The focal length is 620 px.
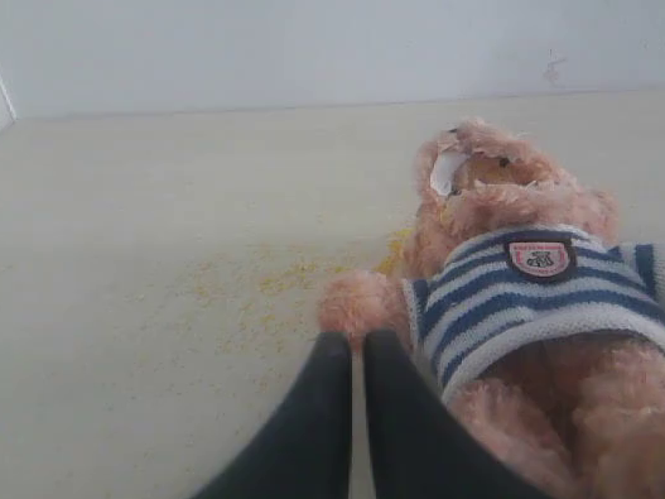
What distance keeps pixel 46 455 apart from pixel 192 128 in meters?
0.383

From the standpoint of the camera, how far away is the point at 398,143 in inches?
22.68

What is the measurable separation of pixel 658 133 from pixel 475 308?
51.9 cm

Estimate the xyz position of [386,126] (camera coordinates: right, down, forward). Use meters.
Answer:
(0.054, -0.121, 0.608)

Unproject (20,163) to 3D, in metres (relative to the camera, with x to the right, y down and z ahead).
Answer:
(-0.299, -0.083, 0.608)

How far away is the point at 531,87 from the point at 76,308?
468 millimetres

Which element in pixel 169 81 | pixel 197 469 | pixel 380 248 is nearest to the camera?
pixel 197 469

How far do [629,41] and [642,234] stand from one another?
0.246 meters

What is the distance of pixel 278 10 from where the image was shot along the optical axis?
59.1 centimetres

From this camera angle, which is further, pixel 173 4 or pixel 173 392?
pixel 173 4

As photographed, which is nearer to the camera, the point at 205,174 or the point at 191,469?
the point at 191,469

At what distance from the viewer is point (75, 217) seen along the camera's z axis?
0.518 m

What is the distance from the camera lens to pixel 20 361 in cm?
39.0

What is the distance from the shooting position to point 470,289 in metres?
0.121

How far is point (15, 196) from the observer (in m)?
0.556

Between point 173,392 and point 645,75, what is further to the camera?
point 645,75

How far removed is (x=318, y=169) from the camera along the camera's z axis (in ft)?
1.803

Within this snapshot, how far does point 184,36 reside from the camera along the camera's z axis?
618mm

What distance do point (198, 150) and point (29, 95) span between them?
8.89 inches

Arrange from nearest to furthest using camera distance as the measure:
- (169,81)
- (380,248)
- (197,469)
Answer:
(197,469), (380,248), (169,81)

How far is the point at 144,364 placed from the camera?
378 mm

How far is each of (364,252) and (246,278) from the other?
0.279 feet

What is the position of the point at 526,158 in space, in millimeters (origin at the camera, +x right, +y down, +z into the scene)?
(48, -23, 152)
